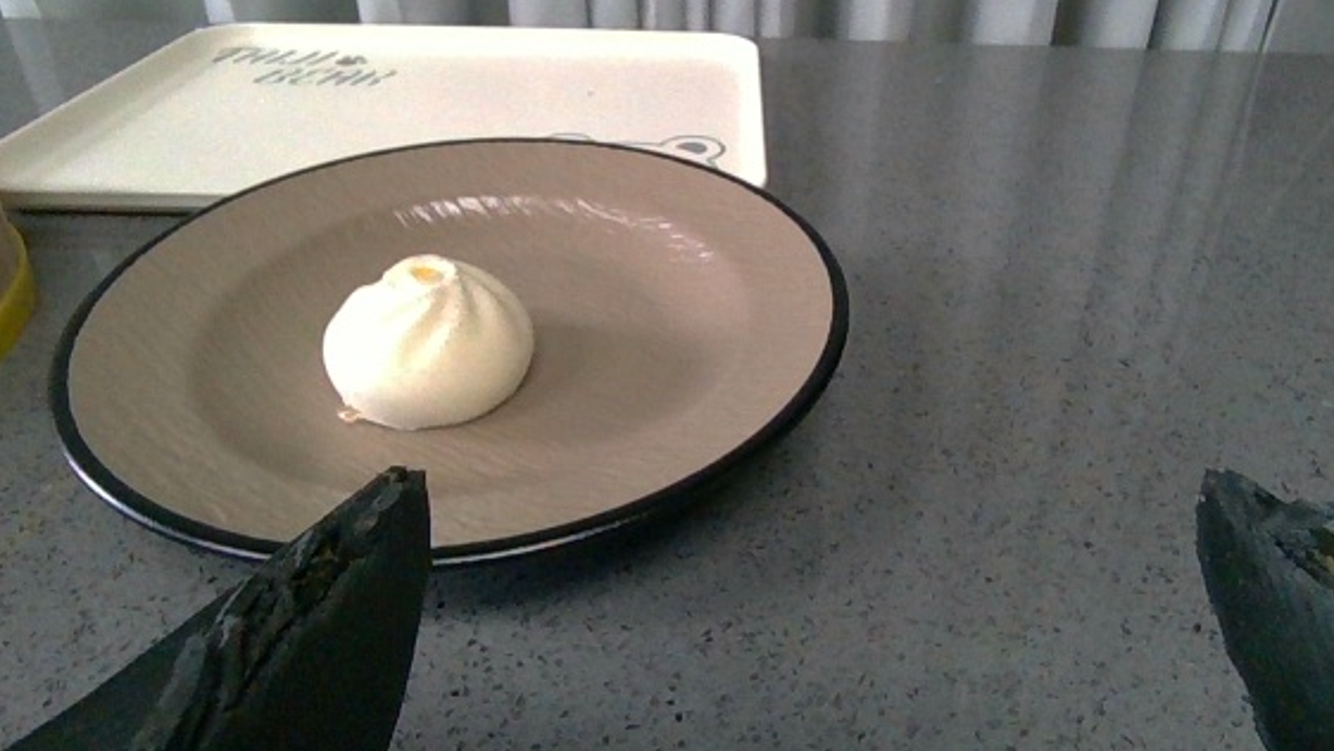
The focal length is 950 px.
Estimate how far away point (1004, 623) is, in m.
0.242
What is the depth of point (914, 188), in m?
0.478
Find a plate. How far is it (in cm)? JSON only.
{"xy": [686, 303], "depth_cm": 32.2}
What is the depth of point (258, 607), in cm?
7.4
